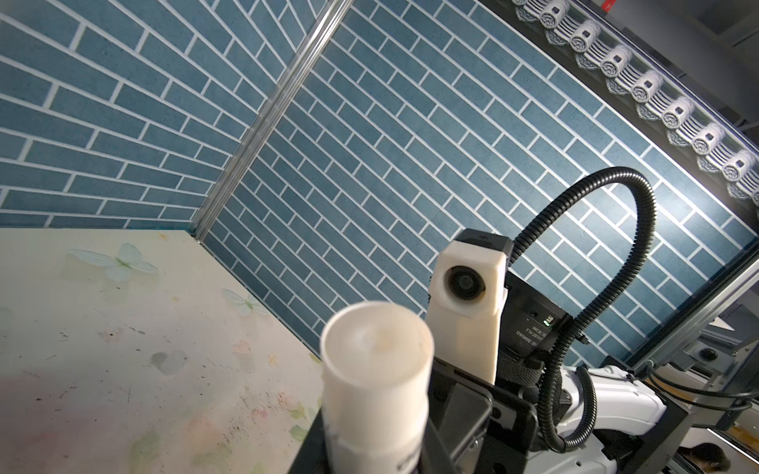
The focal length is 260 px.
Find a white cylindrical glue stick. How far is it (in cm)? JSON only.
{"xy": [396, 336], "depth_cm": 5.9}
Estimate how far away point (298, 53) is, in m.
0.643
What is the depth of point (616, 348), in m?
0.614
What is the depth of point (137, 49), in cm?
39.7
